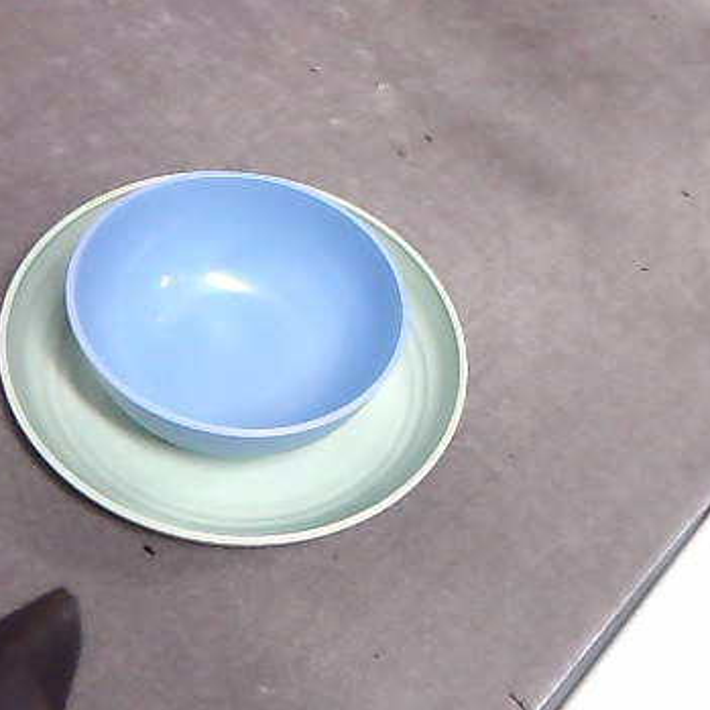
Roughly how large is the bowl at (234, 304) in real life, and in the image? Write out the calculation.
Actual span ~ 13.4 cm
Opposite edges: (136, 192), (336, 425)
Span in pixels = sqrt((336 - 136)**2 + (425 - 192)**2) = 307 px
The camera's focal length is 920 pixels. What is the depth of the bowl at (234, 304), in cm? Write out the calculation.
Depth = focal length * actual span / span in pixels = 920 * 13.4 / 307 = 40.2 cm
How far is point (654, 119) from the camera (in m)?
0.615
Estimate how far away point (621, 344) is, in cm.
49.1
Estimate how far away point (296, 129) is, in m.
0.525
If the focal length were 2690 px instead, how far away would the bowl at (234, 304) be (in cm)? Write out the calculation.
Depth = focal length * actual span / span in pixels = 2690 * 13.4 / 307 = 117.4 cm
